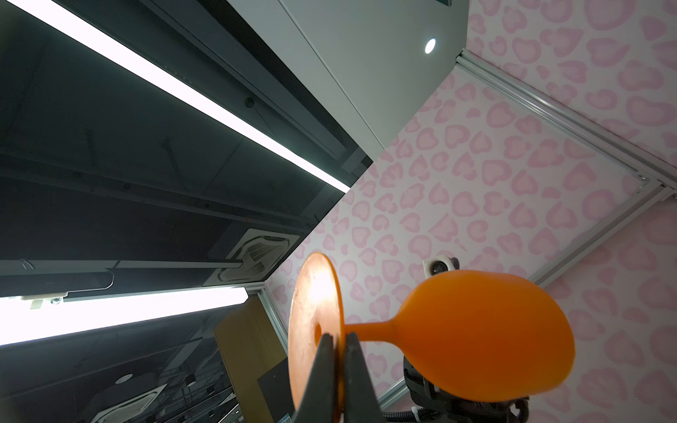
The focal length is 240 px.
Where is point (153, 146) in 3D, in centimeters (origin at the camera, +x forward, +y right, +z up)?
(212.6, -164.5, 55.9)

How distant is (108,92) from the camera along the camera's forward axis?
5.570ft

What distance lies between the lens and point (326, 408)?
6.1cm

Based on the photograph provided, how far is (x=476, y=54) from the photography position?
701mm

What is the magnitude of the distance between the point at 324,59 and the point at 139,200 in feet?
5.598

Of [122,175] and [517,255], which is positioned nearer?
[517,255]

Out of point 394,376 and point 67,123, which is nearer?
point 394,376

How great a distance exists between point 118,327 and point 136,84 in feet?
6.425

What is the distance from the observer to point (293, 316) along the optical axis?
0.153m

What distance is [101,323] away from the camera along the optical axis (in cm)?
49.2

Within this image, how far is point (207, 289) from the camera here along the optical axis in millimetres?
718

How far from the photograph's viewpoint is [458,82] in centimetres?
74.3

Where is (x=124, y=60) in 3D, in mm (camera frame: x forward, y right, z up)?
(1102, -985, 665)

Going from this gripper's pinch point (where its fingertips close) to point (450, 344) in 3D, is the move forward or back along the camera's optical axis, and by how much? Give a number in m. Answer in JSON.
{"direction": "forward", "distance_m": 0.019}

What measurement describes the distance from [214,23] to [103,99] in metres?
0.965

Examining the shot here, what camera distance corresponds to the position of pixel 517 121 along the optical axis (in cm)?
65.5

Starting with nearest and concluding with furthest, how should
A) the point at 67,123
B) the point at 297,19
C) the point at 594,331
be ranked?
1. the point at 594,331
2. the point at 297,19
3. the point at 67,123

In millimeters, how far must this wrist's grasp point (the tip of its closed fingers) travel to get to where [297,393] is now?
63

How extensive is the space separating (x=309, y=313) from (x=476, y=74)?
84.7 cm

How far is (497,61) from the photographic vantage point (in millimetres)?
654

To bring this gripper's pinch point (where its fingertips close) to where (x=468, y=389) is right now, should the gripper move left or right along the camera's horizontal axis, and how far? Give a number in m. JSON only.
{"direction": "right", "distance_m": 0.065}

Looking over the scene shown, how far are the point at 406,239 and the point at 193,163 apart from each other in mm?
2474

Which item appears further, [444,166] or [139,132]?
[139,132]

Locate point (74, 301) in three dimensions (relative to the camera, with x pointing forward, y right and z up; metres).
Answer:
(0.471, -0.523, -0.165)

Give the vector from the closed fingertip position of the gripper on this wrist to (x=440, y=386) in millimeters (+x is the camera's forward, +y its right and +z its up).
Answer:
(25, 54, -32)

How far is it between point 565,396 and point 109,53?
6.348ft

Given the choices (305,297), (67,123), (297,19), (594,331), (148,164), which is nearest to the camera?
(305,297)
